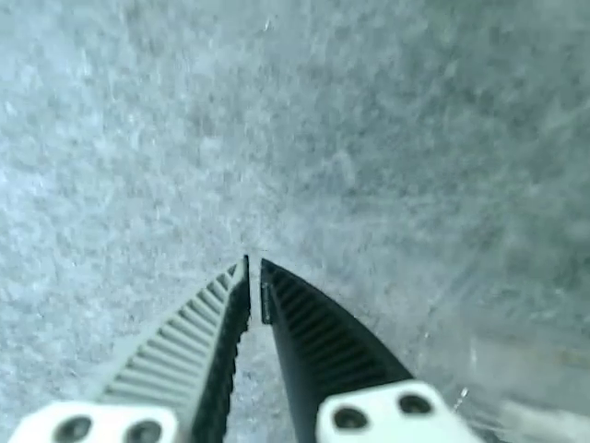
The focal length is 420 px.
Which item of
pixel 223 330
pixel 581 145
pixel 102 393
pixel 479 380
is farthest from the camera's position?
pixel 479 380

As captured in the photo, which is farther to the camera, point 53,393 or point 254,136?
point 53,393

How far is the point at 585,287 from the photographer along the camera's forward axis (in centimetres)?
16.6

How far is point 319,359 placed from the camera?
93 millimetres

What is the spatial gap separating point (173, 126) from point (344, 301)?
96 millimetres

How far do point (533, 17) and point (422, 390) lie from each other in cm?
12.6

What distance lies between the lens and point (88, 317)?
18.0cm

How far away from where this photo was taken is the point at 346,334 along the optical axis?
100 mm

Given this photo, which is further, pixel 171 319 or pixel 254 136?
pixel 254 136

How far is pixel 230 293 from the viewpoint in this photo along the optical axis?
0.115m

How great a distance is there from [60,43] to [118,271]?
8.7 centimetres

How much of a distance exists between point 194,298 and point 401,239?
8.7 centimetres

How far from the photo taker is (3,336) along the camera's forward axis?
18.5 centimetres

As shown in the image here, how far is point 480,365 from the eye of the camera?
0.180 meters

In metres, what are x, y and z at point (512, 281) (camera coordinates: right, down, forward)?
(0.087, 0.023, 0.167)

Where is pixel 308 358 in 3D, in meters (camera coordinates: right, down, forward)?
(0.003, 0.031, 0.094)

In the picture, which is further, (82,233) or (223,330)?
(82,233)

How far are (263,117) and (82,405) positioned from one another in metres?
0.106

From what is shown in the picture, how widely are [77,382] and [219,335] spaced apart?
13.1 centimetres

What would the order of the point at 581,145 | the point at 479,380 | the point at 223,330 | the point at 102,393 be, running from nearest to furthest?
1. the point at 102,393
2. the point at 223,330
3. the point at 581,145
4. the point at 479,380

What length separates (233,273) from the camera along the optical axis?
0.412ft

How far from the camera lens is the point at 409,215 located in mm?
159

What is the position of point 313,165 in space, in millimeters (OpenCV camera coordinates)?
(7, -21, 154)
